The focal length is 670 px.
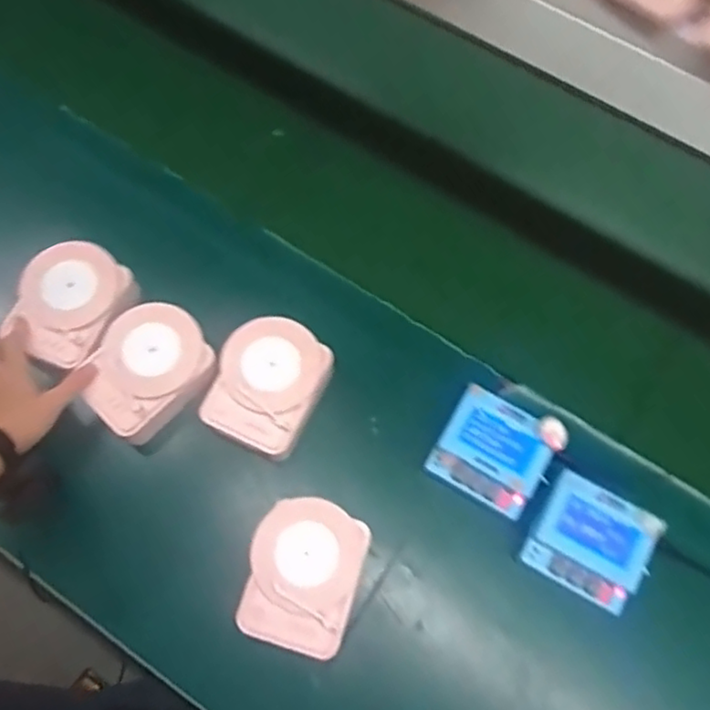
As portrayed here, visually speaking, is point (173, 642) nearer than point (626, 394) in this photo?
Yes

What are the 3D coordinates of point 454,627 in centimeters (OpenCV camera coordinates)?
(9.7, 26.5, 65.4)

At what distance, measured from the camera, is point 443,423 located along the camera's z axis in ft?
2.242

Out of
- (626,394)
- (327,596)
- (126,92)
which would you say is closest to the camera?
(327,596)

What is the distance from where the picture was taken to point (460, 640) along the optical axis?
651 millimetres

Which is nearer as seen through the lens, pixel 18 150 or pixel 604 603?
pixel 604 603

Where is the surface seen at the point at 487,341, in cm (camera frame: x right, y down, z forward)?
(19.2, -1.9, 97.0)

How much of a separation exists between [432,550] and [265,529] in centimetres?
16.9

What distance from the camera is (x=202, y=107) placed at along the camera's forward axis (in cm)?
129.0

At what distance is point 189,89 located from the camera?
4.111 ft

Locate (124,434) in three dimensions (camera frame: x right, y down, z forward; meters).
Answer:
(-0.230, 0.080, 0.670)

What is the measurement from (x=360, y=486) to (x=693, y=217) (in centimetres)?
57.6

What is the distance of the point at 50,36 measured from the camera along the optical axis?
116.2 centimetres

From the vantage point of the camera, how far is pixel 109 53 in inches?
46.53

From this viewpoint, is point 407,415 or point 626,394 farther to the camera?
point 626,394

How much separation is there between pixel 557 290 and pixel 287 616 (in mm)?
562

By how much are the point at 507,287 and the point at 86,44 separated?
2.795 ft

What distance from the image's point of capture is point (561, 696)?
2.070 ft

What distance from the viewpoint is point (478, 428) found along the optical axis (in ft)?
2.209

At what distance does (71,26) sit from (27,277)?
67.0cm

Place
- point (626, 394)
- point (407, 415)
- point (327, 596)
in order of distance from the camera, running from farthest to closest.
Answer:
point (626, 394)
point (407, 415)
point (327, 596)

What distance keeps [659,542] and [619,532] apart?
5.0cm

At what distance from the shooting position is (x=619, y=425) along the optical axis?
88.9 centimetres
